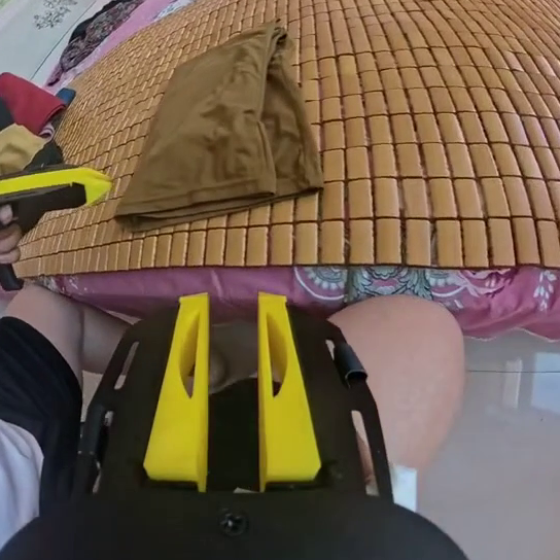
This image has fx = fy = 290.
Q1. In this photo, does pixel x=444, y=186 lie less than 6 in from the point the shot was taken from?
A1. no

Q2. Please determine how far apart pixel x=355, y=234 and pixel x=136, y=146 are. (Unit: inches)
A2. about 13.6 in

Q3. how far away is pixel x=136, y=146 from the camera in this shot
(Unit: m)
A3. about 0.366 m

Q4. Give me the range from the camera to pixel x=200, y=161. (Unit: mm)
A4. about 266 mm

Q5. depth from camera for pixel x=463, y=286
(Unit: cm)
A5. about 19.5 cm

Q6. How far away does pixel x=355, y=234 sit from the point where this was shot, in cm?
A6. about 21.6 cm

